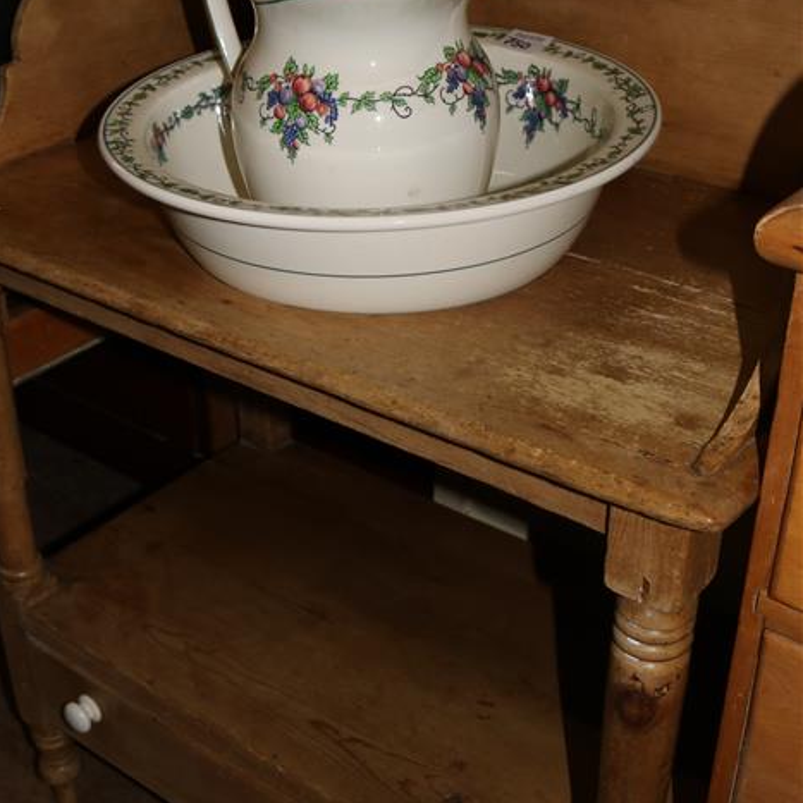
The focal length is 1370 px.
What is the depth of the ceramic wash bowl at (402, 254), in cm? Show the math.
Edge pixels: (102, 160), (659, 110)
True size ≈ 35.5 cm
Apparent size = √((659 − 102)² + (160 − 110)²) = 559 px
Distance from the camera = focal length × true size ÷ apparent size = 1370 × 35.5 ÷ 559 = 87.0 cm
